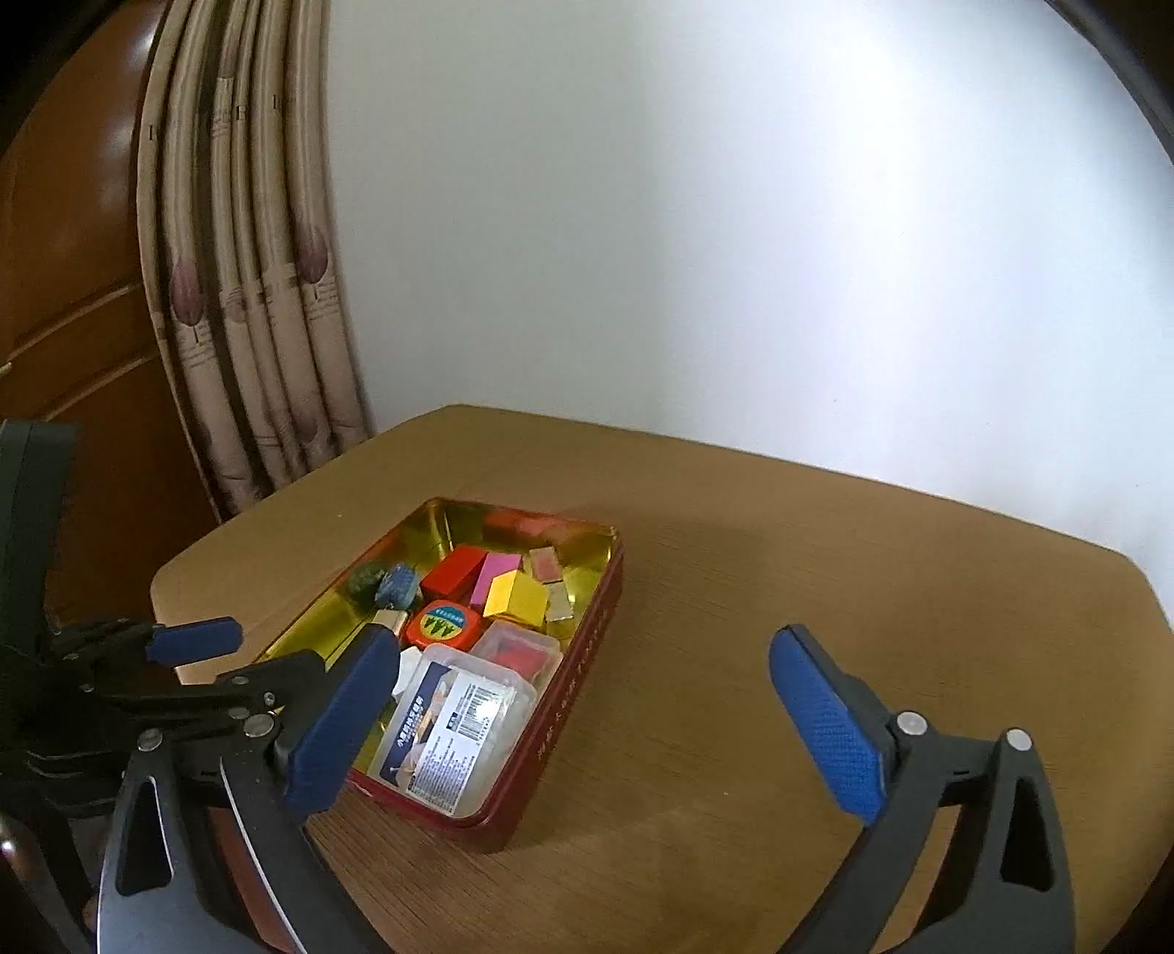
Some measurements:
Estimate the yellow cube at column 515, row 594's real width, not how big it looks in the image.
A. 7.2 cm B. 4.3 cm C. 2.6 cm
B
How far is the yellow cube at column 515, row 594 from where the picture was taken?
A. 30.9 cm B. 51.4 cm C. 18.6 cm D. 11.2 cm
A
